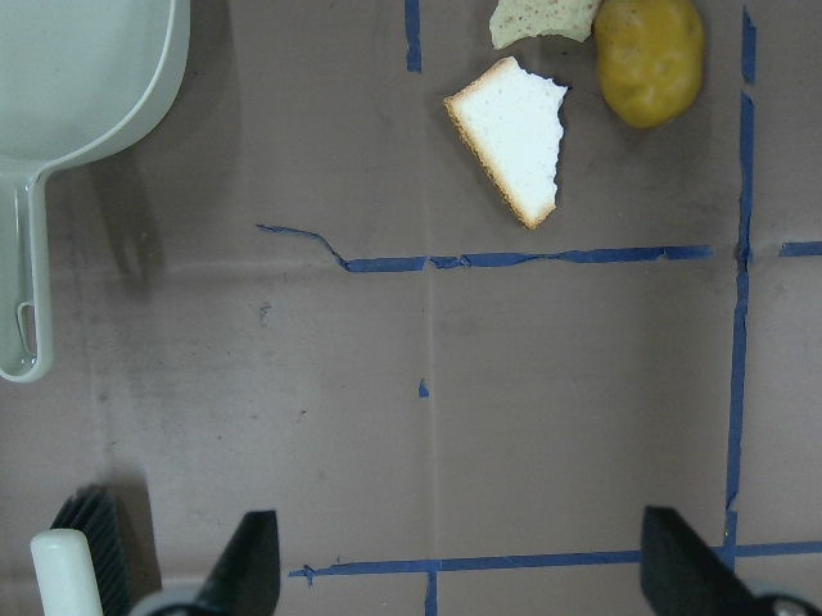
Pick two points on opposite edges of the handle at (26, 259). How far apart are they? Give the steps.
Physical size: about 12.5 cm
Opposite edges: (26, 176), (26, 381)
Size in pixels = 381 - 176 = 205 px
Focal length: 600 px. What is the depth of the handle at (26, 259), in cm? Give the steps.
Depth = focal length * physical size / size in pixels = 600 * 12.5 / 205 = 36.6 cm
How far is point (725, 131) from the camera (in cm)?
42.8
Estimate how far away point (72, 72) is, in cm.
41.5
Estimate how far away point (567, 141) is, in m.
0.428
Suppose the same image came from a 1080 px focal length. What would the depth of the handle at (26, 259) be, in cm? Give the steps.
Depth = focal length * physical size / size in pixels = 1080 * 12.5 / 205 = 65.9 cm
